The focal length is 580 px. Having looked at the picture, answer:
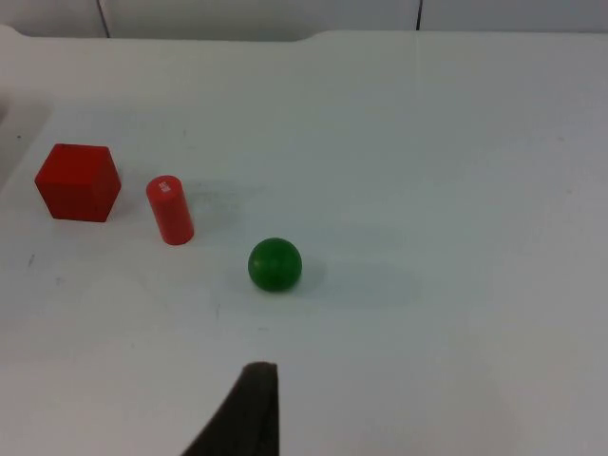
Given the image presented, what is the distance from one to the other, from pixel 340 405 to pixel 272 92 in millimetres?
380

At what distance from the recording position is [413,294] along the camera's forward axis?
469mm

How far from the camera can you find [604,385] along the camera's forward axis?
414 mm

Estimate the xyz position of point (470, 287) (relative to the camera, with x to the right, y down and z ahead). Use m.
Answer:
(0.136, 0.035, 0.473)

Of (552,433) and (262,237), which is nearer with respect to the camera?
(552,433)

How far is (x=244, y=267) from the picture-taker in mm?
491

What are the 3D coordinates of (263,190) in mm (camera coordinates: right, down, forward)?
(-38, -51, 552)

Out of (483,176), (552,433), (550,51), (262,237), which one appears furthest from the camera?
(550,51)

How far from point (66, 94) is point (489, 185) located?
0.470 metres

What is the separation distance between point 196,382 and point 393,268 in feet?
0.608

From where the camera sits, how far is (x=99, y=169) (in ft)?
1.662

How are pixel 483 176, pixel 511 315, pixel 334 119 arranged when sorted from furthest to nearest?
pixel 334 119
pixel 483 176
pixel 511 315

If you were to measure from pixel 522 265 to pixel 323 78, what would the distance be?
0.320 meters

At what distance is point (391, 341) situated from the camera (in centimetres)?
44.1

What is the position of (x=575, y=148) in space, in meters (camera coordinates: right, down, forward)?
(0.270, -0.095, 0.580)

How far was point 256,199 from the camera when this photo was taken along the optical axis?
54.3 centimetres

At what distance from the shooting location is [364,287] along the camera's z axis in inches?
18.67

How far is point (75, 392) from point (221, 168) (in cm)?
25.2

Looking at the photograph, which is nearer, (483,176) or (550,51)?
(483,176)

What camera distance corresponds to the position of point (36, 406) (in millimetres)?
413

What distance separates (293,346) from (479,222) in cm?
20.6

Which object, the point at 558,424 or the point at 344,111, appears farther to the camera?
the point at 344,111

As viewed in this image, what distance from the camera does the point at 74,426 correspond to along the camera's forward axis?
403mm
